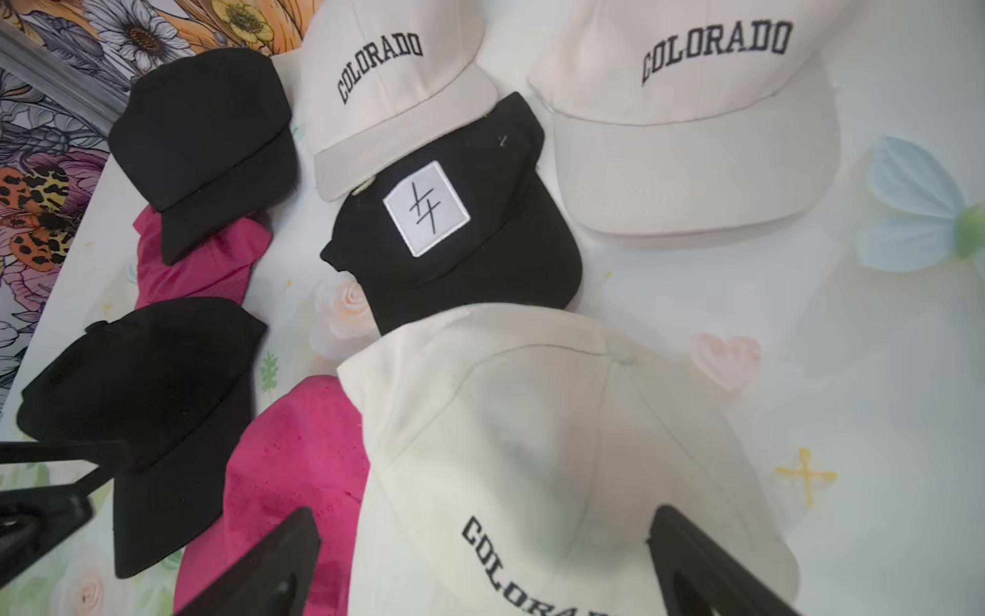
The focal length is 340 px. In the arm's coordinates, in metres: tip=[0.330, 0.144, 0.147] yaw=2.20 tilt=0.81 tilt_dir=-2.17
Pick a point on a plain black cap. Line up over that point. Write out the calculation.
Plain black cap: pixel (149, 381)
Where the gripper would land: (555, 470)
Offset right in the picture ≈ -0.344 m
Offset up in the picture ≈ 0.057 m
Picture right, in the arm's axes = (cos(yaw), sin(yaw)) = (cos(2.20), sin(2.20)) = (-0.589, 0.808)
Picture up, in the arm's axes = (-sin(yaw), cos(yaw)) = (-0.808, -0.589)
Move = offset right · picture right + offset up · picture up = -0.344 · (-0.589, 0.808) + 0.057 · (-0.808, -0.589) = (0.157, -0.312) m
New position = tip + move = (0.330, 0.144) + (0.157, -0.312) = (0.487, -0.168) m
Distance to move = √(0.157² + (-0.312)²) = 0.349 m
Lined up to begin with (within 0.02 m)? 0.349 ≥ 0.02, so no
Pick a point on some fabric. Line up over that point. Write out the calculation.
Fabric: pixel (395, 84)
Where the gripper would land: (555, 470)
Offset right in the picture ≈ -0.119 m
Offset up in the picture ≈ 0.289 m
Picture right, in the arm's axes = (cos(yaw), sin(yaw)) = (cos(2.20), sin(2.20)) = (-0.589, 0.808)
Picture up, in the arm's axes = (-sin(yaw), cos(yaw)) = (-0.808, -0.589)
Move = offset right · picture right + offset up · picture up = -0.119 · (-0.589, 0.808) + 0.289 · (-0.808, -0.589) = (-0.163, -0.266) m
New position = tip + move = (0.330, 0.144) + (-0.163, -0.266) = (0.167, -0.122) m
Distance to move = √((-0.163)² + (-0.266)²) = 0.312 m
Lined up to begin with (within 0.02 m)? 0.312 ≥ 0.02, so no
